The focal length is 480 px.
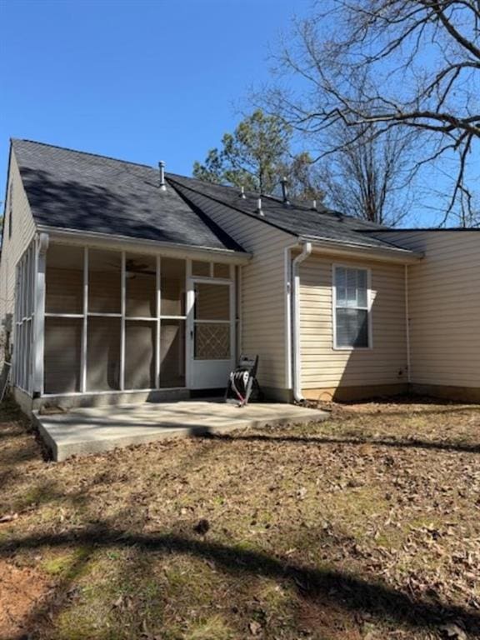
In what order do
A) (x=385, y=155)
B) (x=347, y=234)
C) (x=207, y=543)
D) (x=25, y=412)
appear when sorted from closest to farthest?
(x=207, y=543) < (x=25, y=412) < (x=347, y=234) < (x=385, y=155)

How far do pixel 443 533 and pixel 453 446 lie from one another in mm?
2335

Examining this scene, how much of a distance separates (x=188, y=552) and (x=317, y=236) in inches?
256

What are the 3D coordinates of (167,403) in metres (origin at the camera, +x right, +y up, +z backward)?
(-1.23, -1.43, -8.18)

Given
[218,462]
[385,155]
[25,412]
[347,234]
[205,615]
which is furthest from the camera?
[385,155]

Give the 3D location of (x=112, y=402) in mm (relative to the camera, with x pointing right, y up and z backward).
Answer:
(-2131, -1390, -8031)

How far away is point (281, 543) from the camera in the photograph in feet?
10.5

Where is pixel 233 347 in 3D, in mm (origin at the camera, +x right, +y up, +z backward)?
(-125, -556, -9547)

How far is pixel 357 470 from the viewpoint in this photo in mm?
4570

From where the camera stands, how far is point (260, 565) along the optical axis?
2932mm

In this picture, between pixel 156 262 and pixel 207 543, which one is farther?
pixel 156 262

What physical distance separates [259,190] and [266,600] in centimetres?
2377

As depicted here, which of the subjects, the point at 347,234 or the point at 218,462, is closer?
the point at 218,462

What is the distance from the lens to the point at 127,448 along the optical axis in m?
5.39

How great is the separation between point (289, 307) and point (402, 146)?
13.0 metres

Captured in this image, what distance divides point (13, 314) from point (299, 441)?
827 centimetres

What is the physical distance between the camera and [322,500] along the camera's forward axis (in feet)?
12.7

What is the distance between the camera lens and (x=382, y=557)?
118 inches

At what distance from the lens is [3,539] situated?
3361 mm

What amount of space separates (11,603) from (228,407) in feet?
17.0

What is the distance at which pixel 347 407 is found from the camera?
26.5 ft

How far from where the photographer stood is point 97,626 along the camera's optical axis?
7.84ft

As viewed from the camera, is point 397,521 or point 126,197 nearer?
point 397,521
